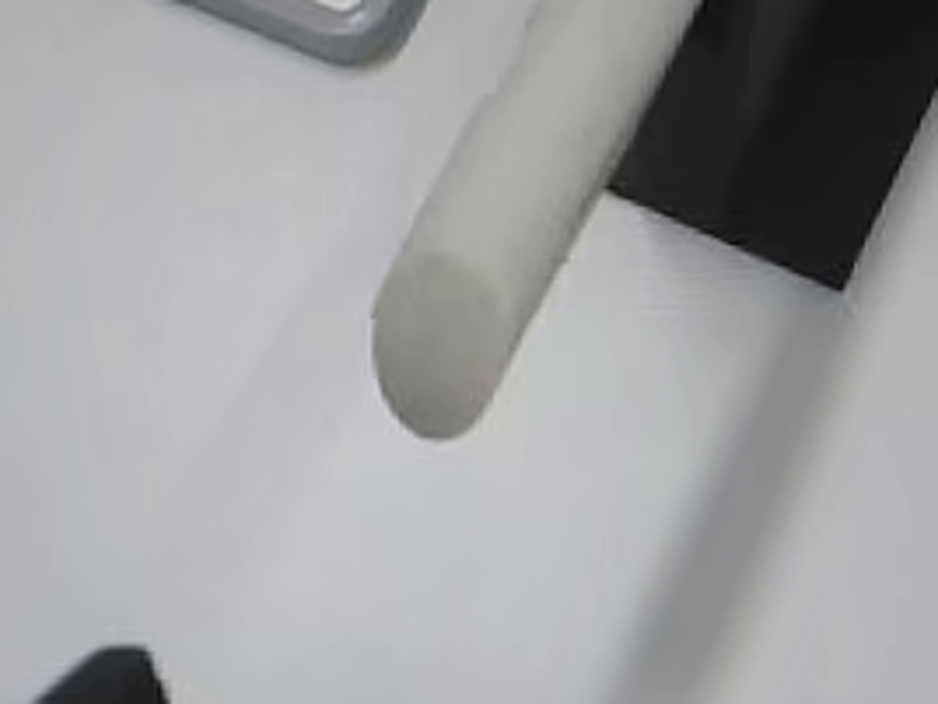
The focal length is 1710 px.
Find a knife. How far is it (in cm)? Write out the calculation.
Pixel: (586, 82)
Edge pixels: (544, 0), (668, 66)
Size in the image = √((668 − 544)² + (66 − 0)²) = 140 px
Actual size ≈ 1.8 cm
Distance = focal length × actual size / size in the image = 1710 × 1.8 / 140 = 22.0 cm
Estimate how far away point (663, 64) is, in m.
0.231
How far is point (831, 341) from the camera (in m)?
0.366
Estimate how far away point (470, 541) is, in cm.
35.4
